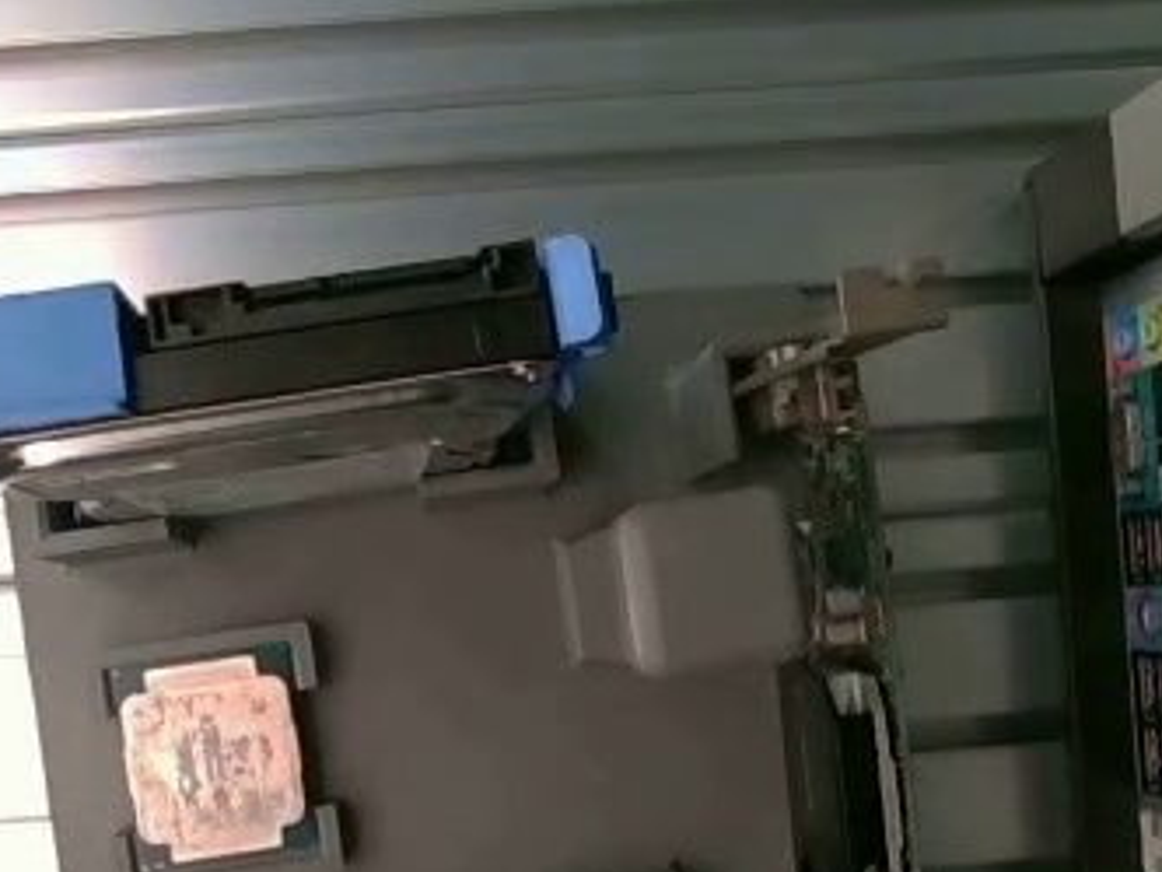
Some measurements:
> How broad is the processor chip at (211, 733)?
4.3 centimetres.
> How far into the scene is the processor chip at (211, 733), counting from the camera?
34.7 centimetres.
